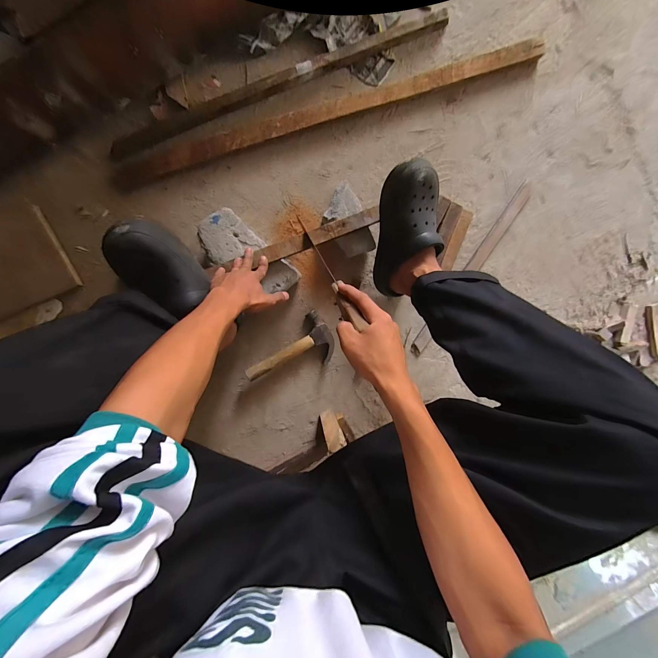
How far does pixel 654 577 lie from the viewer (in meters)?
0.643

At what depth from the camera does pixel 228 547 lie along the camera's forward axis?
0.316 m

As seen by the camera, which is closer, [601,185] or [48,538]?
[48,538]

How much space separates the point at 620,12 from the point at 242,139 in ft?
3.156

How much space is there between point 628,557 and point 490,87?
3.747 ft

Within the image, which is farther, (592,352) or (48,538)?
(592,352)

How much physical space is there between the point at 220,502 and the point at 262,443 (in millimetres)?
389

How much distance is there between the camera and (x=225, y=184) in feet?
2.108

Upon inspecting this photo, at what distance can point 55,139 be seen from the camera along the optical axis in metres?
0.567

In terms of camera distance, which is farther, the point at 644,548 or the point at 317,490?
the point at 644,548

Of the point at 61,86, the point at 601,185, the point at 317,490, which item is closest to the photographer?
the point at 317,490

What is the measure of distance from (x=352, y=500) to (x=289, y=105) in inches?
30.44

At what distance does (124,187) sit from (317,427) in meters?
0.694

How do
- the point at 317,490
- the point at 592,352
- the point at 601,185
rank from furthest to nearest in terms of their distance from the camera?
the point at 601,185
the point at 317,490
the point at 592,352

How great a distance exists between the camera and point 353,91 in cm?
64.3

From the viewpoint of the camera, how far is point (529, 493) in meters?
0.305

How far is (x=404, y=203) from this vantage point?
532 mm

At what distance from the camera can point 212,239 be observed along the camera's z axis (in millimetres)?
584

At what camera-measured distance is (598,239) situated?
2.474 feet

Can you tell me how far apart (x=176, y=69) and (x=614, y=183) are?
106.6cm

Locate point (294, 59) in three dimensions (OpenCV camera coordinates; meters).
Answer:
(-0.075, -0.593, 0.636)

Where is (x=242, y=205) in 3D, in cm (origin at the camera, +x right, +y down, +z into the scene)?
(-19.5, -27.7, 64.9)

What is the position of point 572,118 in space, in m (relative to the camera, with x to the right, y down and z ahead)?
(0.598, -0.517, 0.710)
